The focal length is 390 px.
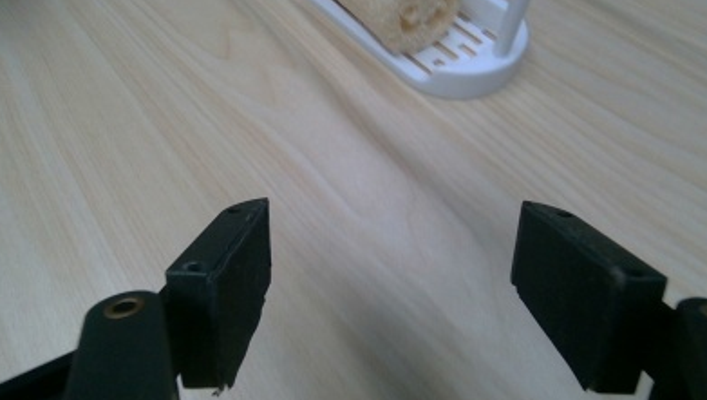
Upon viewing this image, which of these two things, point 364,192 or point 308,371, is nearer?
point 308,371

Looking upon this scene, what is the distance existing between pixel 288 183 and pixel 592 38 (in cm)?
17.8

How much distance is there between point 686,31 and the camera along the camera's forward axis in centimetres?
20.7

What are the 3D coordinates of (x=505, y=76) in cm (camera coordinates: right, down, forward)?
(7.1, -5.7, 18.2)

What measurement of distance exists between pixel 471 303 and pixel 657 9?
0.21 meters

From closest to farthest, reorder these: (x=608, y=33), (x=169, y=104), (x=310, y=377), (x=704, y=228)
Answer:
(x=310, y=377) < (x=704, y=228) < (x=169, y=104) < (x=608, y=33)

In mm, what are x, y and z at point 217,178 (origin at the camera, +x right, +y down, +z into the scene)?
(-58, -9, 167)

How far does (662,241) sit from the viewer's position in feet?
0.49

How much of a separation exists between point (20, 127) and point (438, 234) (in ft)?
0.65

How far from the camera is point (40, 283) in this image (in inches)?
5.76

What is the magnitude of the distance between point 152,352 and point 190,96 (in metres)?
0.16

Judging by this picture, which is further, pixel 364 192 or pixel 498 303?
pixel 364 192

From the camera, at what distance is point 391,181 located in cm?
16.5

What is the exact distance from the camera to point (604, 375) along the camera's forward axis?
0.07 meters

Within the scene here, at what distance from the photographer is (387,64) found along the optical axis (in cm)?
19.5

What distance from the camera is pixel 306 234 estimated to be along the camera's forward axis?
15.4 centimetres

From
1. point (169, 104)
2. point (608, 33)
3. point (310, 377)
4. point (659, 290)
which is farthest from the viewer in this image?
point (608, 33)

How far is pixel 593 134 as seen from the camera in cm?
17.6

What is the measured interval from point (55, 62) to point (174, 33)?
0.06 m

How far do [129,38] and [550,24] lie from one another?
0.23 meters

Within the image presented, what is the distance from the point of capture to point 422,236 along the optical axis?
0.15m

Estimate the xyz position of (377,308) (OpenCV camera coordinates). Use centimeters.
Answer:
(0.8, 3.8, 14.0)

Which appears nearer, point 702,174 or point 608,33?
point 702,174
